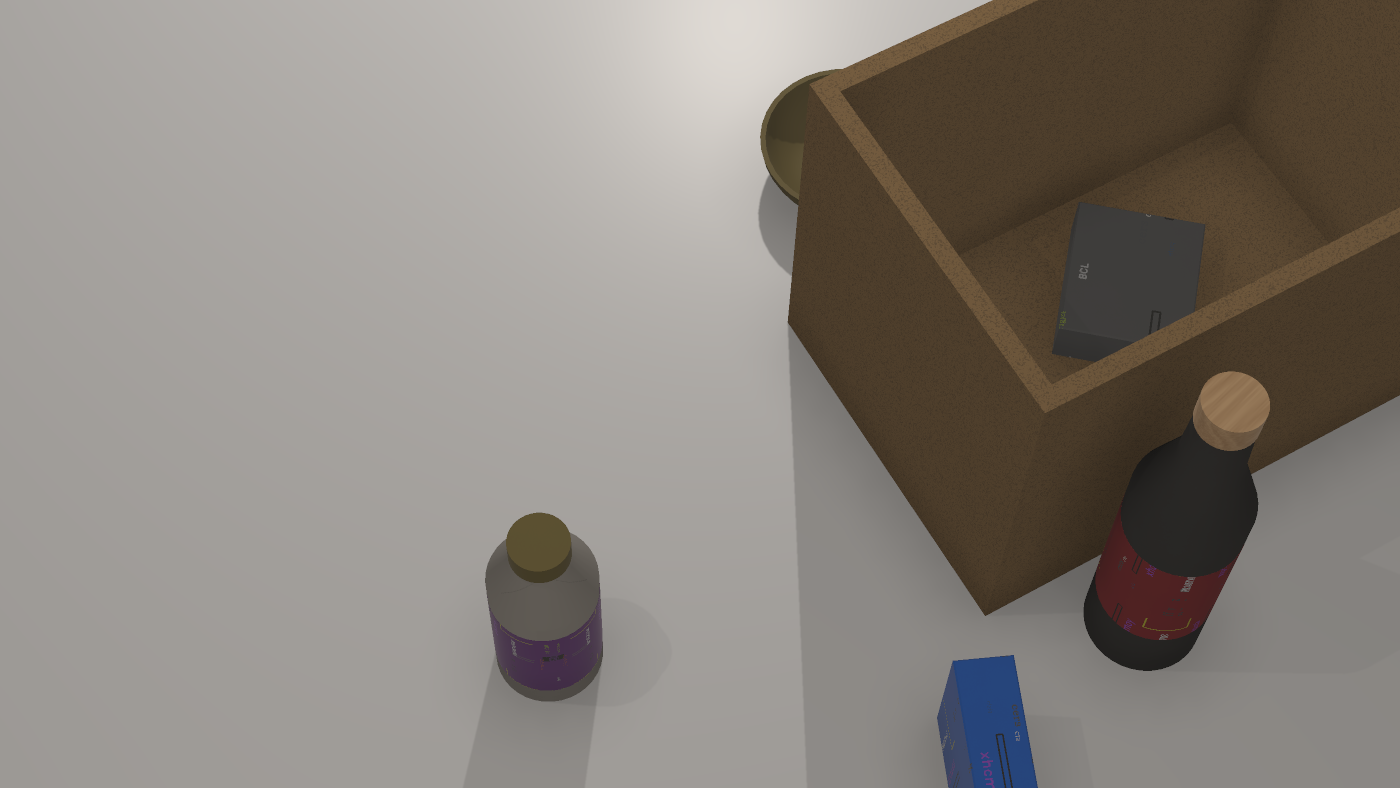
What's the camera's distance to the box located at (1124,279), in metres? A rough figure will do. -> Roughly 1.3 m from the viewpoint.
Tell which is farther away: the point at (426,305) or the bottle located at (545,609). -> The farther one is the point at (426,305).
Tell me the distance between the camera and the point at (1031,559). [metres] A rough figure will do. -> I'd say 1.2 m.
How far away from the viewer does the point at (865,427) sit, in metres? A rough figure will do. -> It's about 1.3 m away.
How far away does the point at (1186,210) sit from the point where this was shot, in metres? A rough figure will do. -> It's roughly 1.4 m from the lens.
Length of the straight line joining the bottle located at (545,609) and the box located at (1124,279), in metres? A rough figure will do. -> They're about 0.4 m apart.
Checking: how far is the point at (1031,559) from the point at (426,305), in metres? A rough figure will do. -> It comes to 0.4 m.
